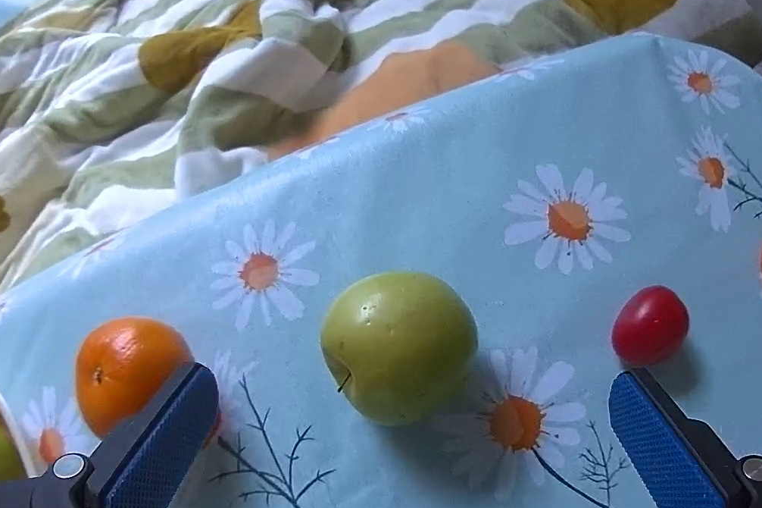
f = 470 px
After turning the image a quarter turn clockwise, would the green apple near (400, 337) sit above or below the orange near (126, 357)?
Below

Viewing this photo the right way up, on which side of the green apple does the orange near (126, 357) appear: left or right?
Left

